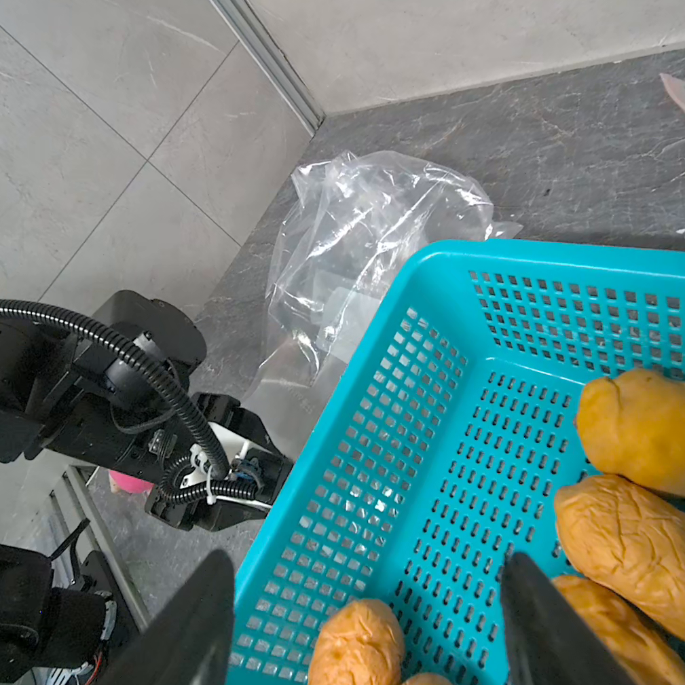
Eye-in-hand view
Query: If this photo were printed and then turned round through a full circle, which side would the potato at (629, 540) be on, right or left?
Result: right
Query: To centre the potato in the photo, should the potato be slid right or left, as seen from the camera?
Result: left
